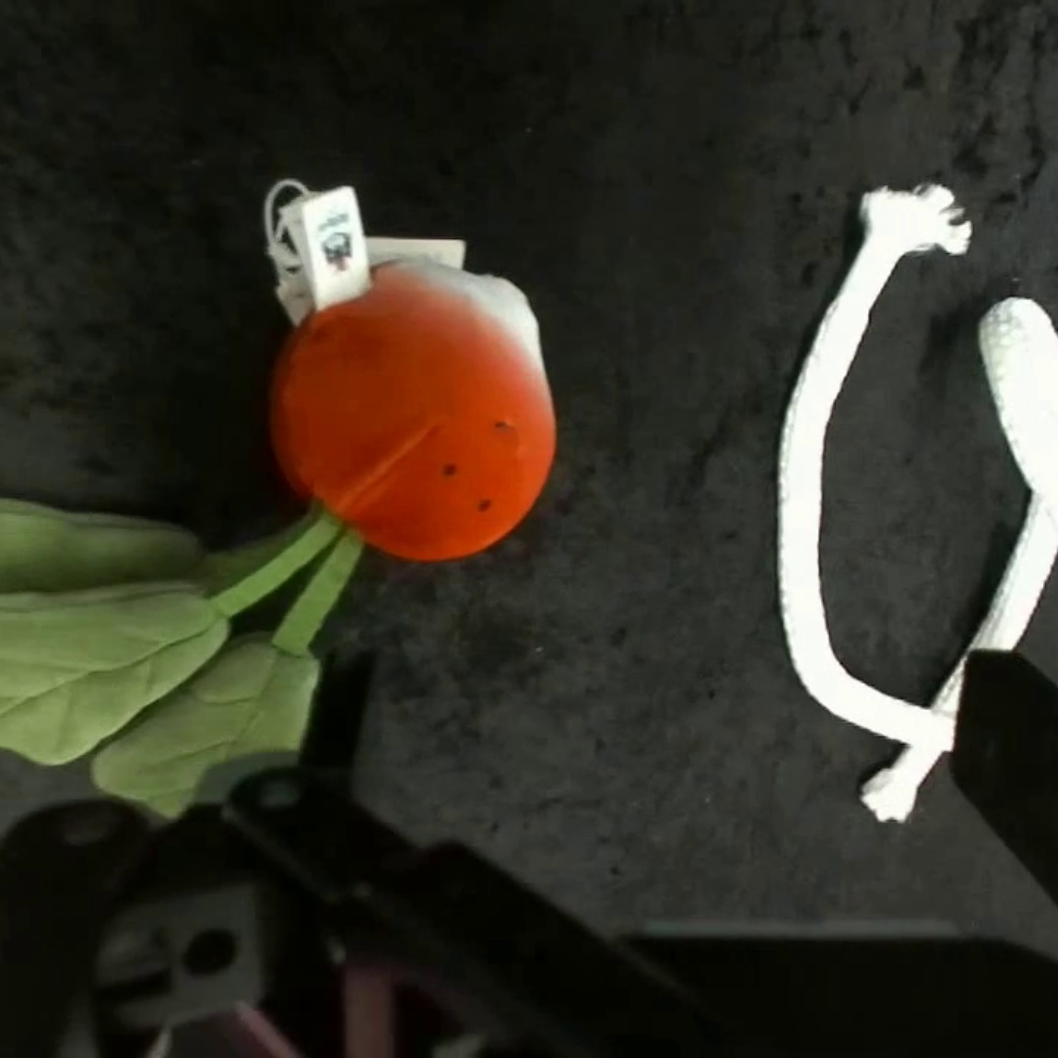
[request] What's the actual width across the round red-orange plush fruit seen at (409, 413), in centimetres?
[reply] 7.2 cm
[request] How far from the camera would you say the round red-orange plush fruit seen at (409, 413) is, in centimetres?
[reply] 26.0 cm
